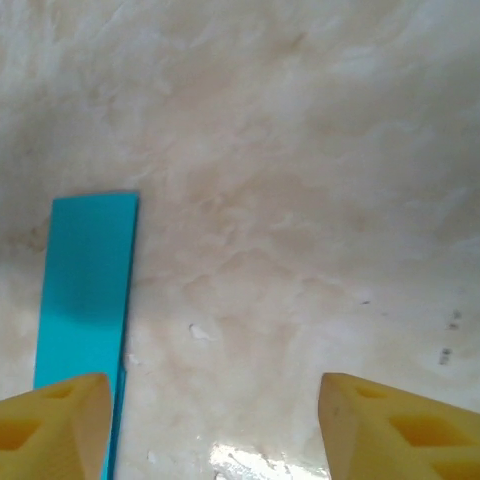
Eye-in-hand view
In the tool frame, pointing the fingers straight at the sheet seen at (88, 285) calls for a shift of 8.4 cm to the left and 6.8 cm down.
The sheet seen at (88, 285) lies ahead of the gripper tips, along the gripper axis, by 15.9 cm.
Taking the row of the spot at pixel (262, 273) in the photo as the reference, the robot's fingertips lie below it.
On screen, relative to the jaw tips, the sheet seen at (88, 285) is higher.
